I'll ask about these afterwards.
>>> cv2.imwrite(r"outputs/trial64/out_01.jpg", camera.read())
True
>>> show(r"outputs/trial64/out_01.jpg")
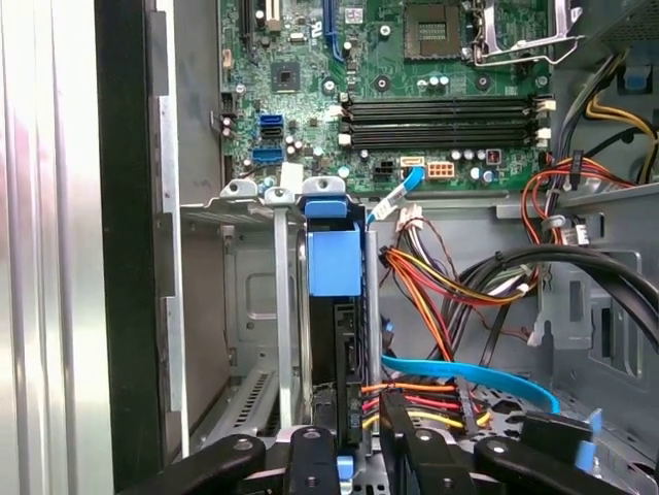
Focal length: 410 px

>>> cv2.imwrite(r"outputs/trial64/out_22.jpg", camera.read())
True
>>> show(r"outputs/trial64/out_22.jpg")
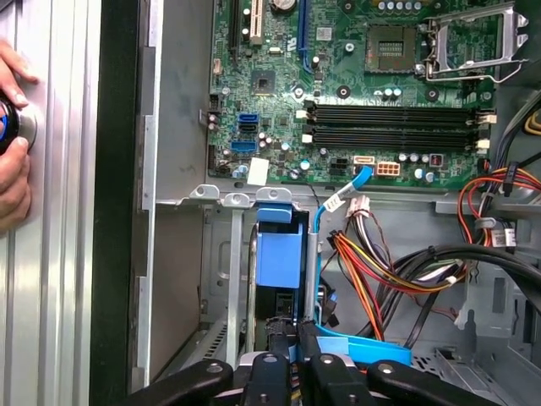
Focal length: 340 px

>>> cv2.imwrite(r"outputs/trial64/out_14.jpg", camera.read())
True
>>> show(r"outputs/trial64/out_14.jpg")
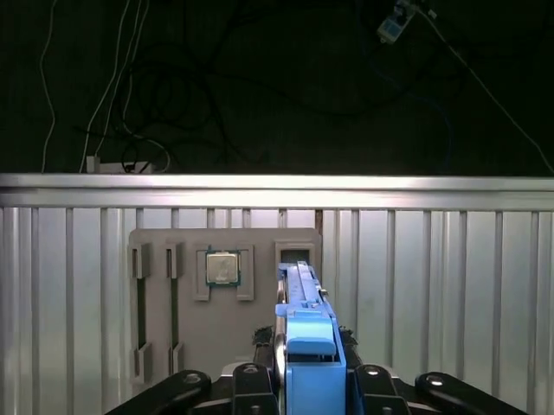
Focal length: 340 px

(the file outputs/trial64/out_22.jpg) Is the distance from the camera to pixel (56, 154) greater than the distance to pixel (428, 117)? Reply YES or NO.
YES
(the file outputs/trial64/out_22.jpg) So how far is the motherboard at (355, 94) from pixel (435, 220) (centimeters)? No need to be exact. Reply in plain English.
They're about 13 cm apart.
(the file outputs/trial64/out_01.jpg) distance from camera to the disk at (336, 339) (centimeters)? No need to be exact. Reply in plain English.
Maybe 17 cm.
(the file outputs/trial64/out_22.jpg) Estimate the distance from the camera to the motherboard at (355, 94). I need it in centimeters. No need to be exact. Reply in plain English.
Its depth is about 30 cm.
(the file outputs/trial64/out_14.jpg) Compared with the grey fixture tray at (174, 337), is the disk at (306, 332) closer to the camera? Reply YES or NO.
YES
